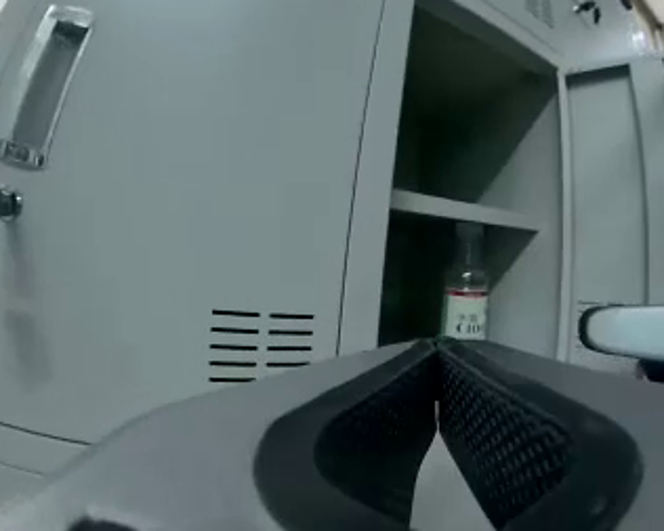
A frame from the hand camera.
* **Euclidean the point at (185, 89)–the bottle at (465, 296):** 38.1 centimetres
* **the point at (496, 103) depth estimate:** 43.1 centimetres
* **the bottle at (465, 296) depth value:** 40.2 centimetres
